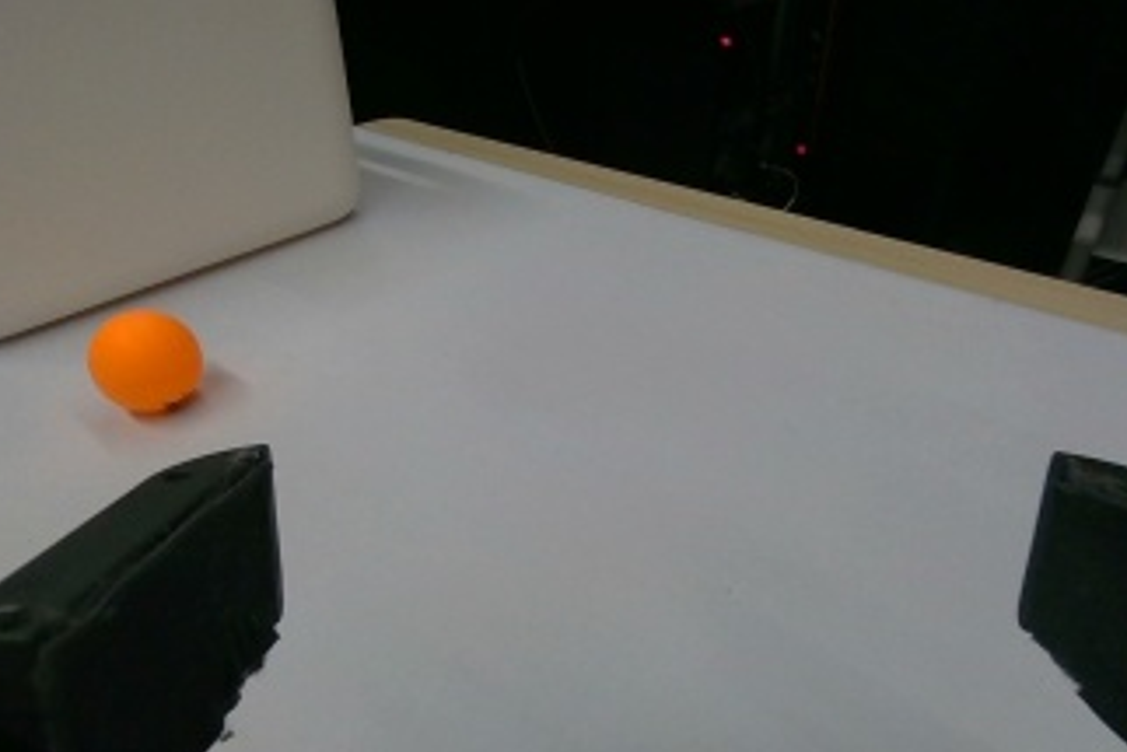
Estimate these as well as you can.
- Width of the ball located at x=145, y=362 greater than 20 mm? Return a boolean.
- True
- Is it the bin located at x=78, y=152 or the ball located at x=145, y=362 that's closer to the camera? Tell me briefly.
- The ball is nearer.
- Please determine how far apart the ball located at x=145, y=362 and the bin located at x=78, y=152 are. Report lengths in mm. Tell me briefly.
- ~129 mm
